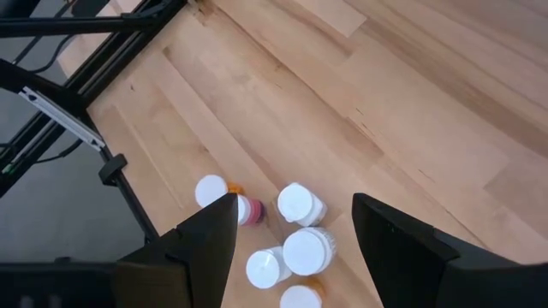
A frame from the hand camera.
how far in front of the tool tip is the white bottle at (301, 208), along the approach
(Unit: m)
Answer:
It's 0.168 metres.
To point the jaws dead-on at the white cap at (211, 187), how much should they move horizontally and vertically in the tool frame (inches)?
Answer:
It's 3.5 inches to the left and 4.3 inches down in the gripper's frame.
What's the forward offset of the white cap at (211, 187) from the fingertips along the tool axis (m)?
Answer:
0.229 metres along the approach axis.
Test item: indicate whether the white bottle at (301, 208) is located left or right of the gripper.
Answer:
Right, I think.
